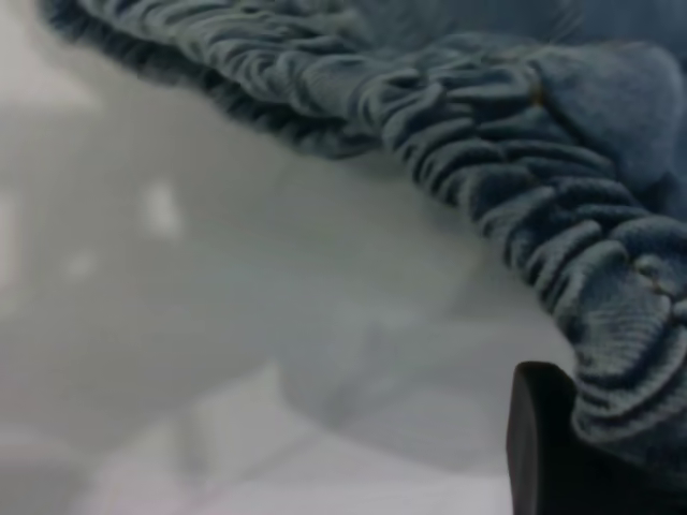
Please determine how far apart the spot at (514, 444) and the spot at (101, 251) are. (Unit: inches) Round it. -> 7 inches.
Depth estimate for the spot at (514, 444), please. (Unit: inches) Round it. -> 5 inches.
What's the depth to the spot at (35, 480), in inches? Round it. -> 10 inches.
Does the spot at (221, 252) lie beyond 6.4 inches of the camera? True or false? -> True.
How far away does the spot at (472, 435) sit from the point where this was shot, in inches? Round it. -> 13 inches.
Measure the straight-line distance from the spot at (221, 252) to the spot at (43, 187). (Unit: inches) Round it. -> 3 inches.
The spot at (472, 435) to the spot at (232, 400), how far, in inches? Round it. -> 5 inches.
